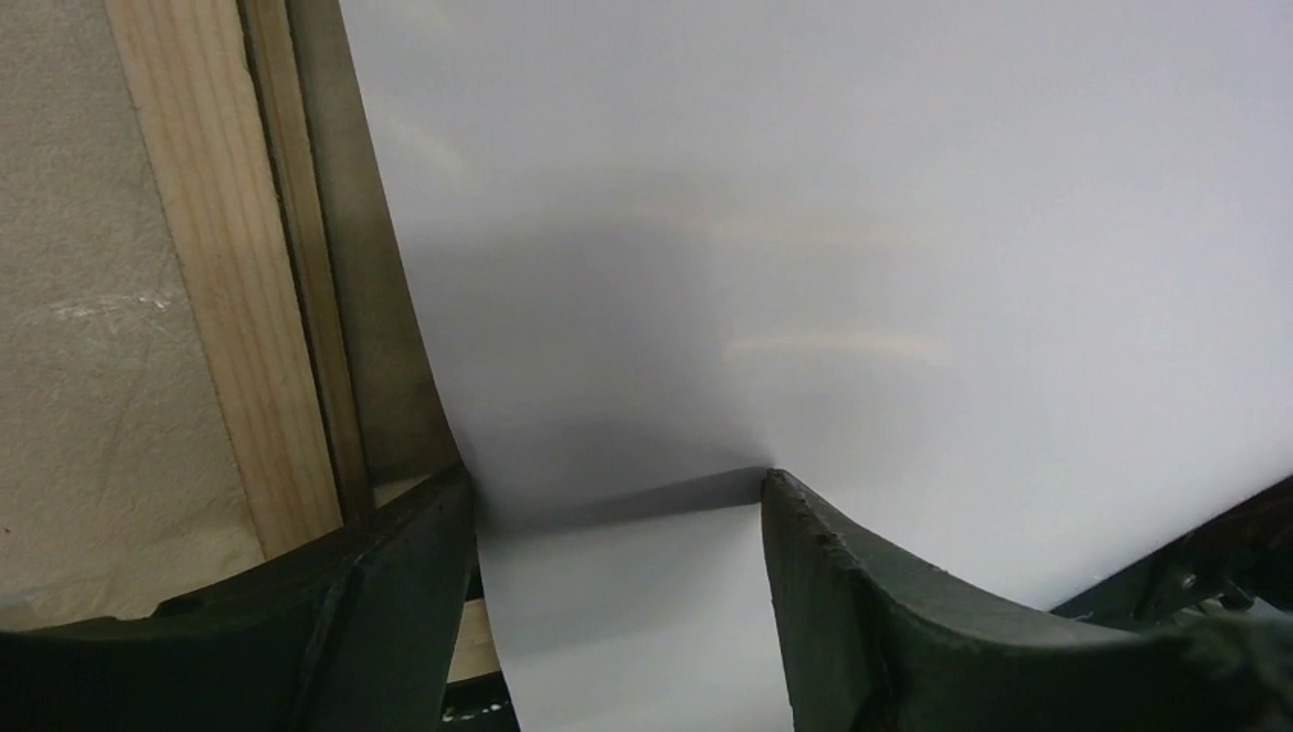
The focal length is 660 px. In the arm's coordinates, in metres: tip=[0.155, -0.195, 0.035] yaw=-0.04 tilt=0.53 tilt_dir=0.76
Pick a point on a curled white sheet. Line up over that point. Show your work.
Curled white sheet: pixel (839, 229)
Where the gripper would land: (618, 475)
Gap right in the picture ≈ 0.051 m
Gap up in the picture ≈ 0.053 m
Picture right, in the arm's axes = (cos(yaw), sin(yaw)) = (cos(-0.04), sin(-0.04)) = (0.999, -0.040)
Picture up, in the arm's axes = (-sin(yaw), cos(yaw)) = (0.040, 0.999)
Move = gap right * picture right + gap up * picture up = 0.051 * (0.999, -0.040) + 0.053 * (0.040, 0.999) = (0.053, 0.051) m
Target = tip + move = (0.155, -0.195) + (0.053, 0.051) = (0.208, -0.144) m
Distance to move = sqrt(0.053^2 + 0.051^2) = 0.074 m
Lined up already (within 0.02 m)? 0.074 >= 0.02, so no
